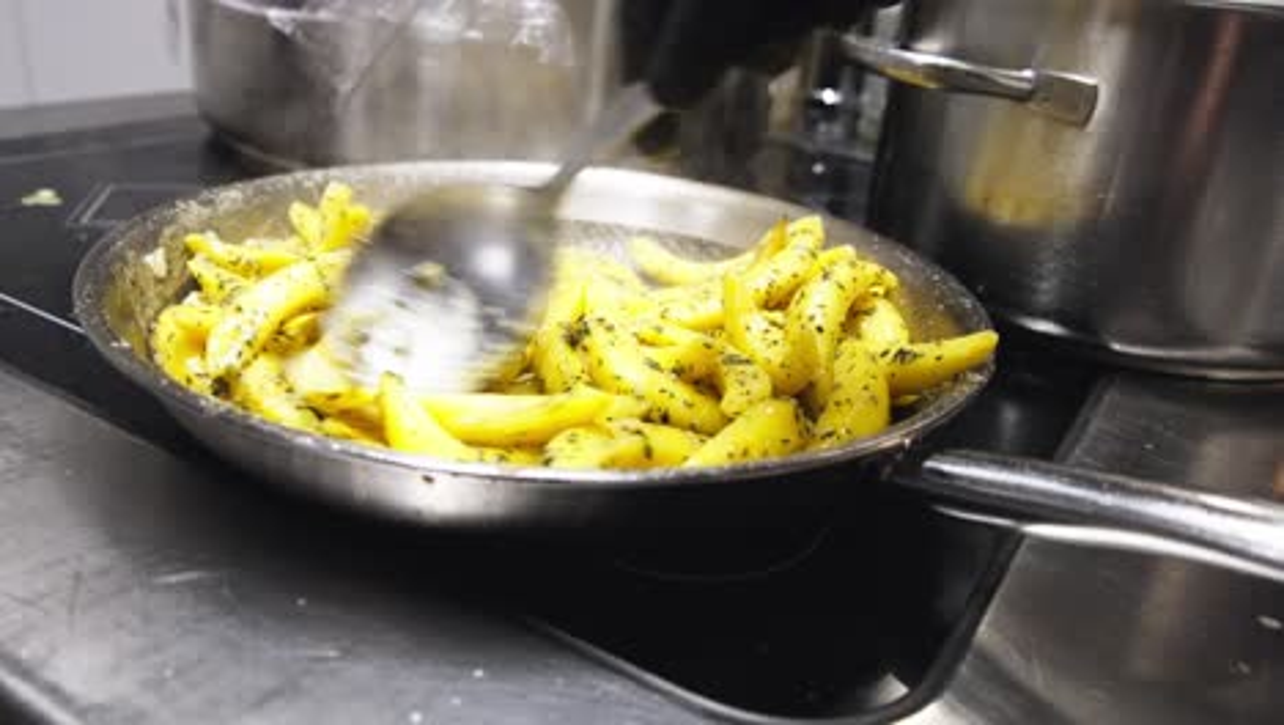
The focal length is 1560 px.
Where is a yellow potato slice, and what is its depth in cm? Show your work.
Pixel: (755, 435)
Endpoints: (687, 462), (802, 416)
Apparent size = sqrt((802 - 687)^2 + (462 - 416)^2) = 124 px
Physical size: about 4.1 cm
Depth = focal length * physical size / apparent size = 1560 * 4.1 / 124 = 51.6 cm
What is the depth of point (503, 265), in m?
0.600
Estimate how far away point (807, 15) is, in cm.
50.0
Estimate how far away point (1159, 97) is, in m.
0.637
